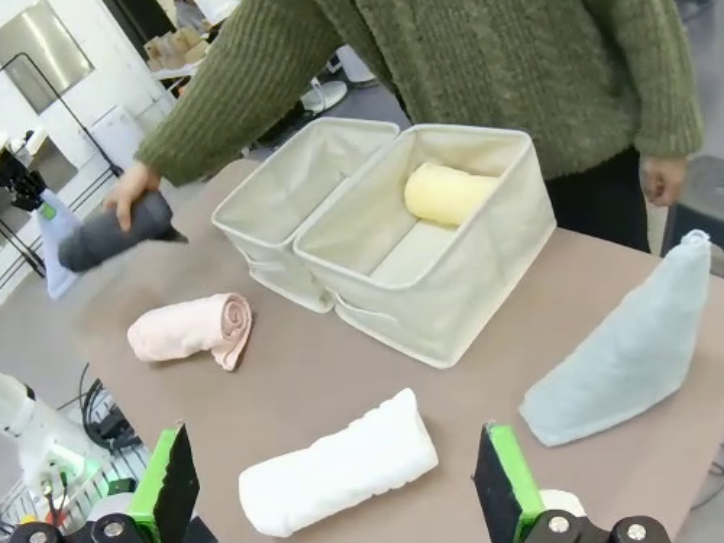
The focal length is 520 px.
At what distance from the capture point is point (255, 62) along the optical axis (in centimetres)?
70.8

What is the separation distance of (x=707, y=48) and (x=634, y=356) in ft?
9.322

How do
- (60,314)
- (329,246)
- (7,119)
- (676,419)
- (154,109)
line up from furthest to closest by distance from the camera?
(154,109), (7,119), (60,314), (329,246), (676,419)

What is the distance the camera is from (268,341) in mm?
779

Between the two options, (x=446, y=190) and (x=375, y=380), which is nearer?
(x=375, y=380)

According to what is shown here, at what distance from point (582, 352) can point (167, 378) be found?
25.30 inches

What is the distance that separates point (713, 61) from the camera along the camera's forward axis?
86.29 inches

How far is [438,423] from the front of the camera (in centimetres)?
57.3

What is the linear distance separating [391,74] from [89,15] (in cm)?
423.2

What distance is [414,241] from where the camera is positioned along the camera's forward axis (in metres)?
0.791

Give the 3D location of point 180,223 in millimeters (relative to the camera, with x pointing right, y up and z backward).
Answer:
(-420, 114, -1169)

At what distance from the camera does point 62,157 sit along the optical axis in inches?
149.38

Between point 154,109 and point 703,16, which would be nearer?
point 703,16

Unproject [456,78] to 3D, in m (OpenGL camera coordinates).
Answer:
(0.130, 0.260, -0.673)

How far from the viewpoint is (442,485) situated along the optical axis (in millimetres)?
519

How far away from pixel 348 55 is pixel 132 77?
2.111 metres

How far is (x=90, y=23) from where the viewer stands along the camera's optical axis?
3.718 metres

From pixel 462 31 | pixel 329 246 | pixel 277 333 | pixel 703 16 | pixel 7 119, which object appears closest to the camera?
pixel 462 31

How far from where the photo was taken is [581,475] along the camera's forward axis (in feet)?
1.525

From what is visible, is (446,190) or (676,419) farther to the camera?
(446,190)

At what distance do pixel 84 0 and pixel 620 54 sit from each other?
4517mm

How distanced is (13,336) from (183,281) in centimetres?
306.3

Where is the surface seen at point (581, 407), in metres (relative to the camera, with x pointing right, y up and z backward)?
(0.213, -0.128, -0.467)
